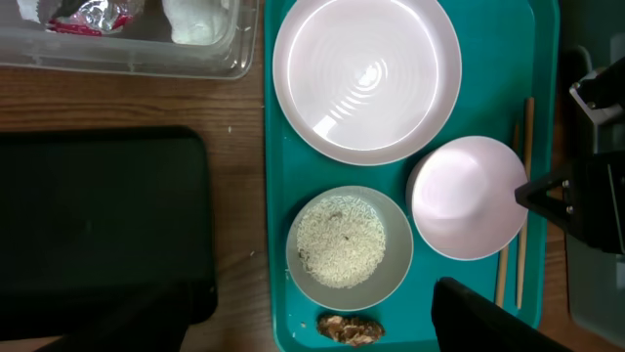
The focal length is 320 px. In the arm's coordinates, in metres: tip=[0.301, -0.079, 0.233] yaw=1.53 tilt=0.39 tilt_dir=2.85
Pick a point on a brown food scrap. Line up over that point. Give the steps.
Brown food scrap: at (354, 331)
Where the gripper would land: (289, 191)
Gap right in the picture ≈ 0.069 m
Gap up in the picture ≈ -0.146 m
Picture right, in the arm's axes = (cos(yaw), sin(yaw)) = (cos(1.53), sin(1.53)) = (0.041, 0.999)
Picture up, in the arm's axes = (-sin(yaw), cos(yaw)) = (-0.999, 0.041)
Move = gap right · picture right + gap up · picture up = 0.069 · (0.041, 0.999) + (-0.146) · (-0.999, 0.041) = (0.149, 0.063) m
New position = tip + move = (0.301, -0.079) + (0.149, 0.063) = (0.450, -0.016) m
Length of the move = √(0.149² + 0.063²) = 0.162 m
Lined up before moving (within 0.02 m)? 0.162 ≥ 0.02, so no
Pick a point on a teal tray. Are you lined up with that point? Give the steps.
Teal tray: at (506, 28)
Where the gripper would land: (289, 191)
Gap right in the picture ≈ 0.230 m
Gap up in the picture ≈ 0.175 m
Picture right, in the arm's axes = (cos(yaw), sin(yaw)) = (cos(1.53), sin(1.53)) = (0.041, 0.999)
Picture up, in the arm's axes = (-sin(yaw), cos(yaw)) = (-0.999, 0.041)
Move = gap right · picture right + gap up · picture up = 0.230 · (0.041, 0.999) + 0.175 · (-0.999, 0.041) = (-0.165, 0.237) m
New position = tip + move = (0.301, -0.079) + (-0.165, 0.237) = (0.136, 0.158) m
Length of the move = √((-0.165)² + 0.237²) = 0.289 m
Lined up (within 0.02 m)? 0.289 ≥ 0.02, so no
